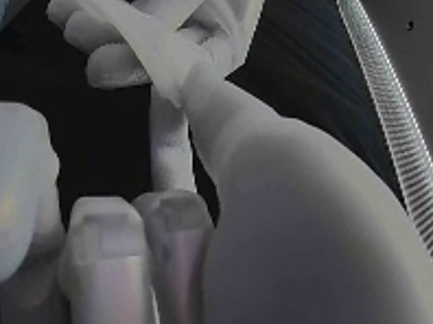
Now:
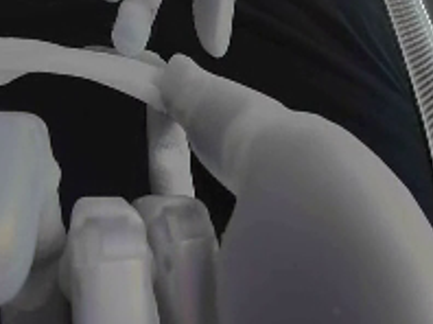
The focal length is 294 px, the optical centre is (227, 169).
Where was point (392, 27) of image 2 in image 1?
[386, 144]
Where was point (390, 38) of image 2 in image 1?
[383, 154]
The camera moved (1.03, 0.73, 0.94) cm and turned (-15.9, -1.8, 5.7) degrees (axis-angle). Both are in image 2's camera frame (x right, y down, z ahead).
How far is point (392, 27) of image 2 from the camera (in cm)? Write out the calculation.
Match in image 1: (386, 144)
Lens distortion: too large to triangulate
Depth: about 163.3 cm
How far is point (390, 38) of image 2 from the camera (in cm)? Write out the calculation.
Match in image 1: (383, 154)
Lens distortion: too large to triangulate
Depth: about 154.7 cm
